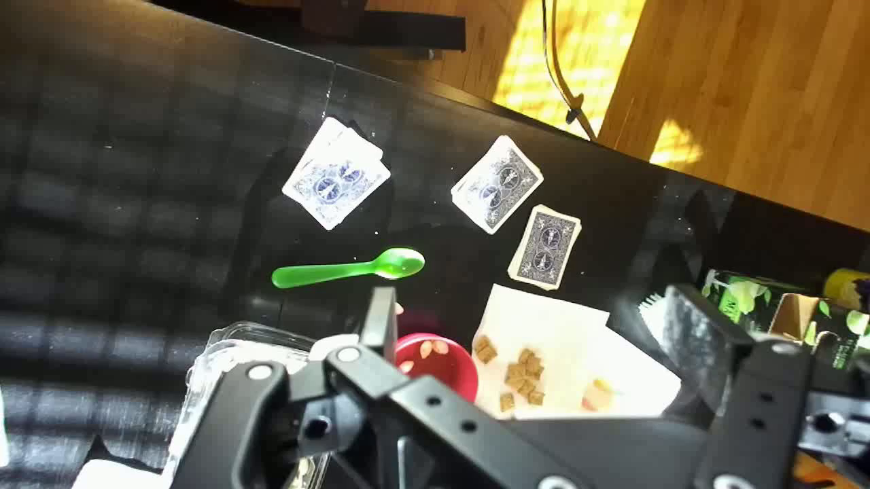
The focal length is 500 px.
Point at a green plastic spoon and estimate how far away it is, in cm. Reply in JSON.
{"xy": [399, 262], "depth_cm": 54.0}
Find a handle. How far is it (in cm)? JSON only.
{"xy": [291, 277], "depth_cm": 52.0}
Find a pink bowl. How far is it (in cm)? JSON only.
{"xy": [451, 367], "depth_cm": 58.7}
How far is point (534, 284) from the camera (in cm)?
59.3
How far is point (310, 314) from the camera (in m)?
0.536
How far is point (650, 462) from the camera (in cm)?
8.5
